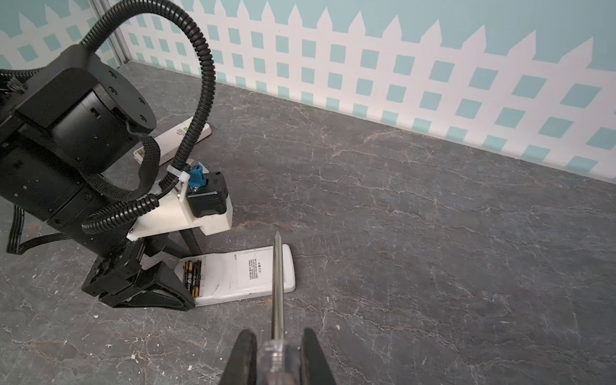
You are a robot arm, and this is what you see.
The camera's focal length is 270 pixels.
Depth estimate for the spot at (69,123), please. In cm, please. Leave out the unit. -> 17.8
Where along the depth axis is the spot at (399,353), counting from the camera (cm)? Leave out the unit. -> 28.5
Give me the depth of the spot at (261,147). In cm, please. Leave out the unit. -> 48.6
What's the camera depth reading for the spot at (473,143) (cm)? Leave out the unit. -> 53.0
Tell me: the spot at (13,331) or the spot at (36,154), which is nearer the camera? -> spot at (36,154)
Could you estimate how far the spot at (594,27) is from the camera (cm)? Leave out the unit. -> 38.1
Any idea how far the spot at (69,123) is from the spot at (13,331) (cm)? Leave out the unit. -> 27.7
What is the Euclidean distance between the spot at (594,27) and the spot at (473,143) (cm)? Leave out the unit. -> 19.3
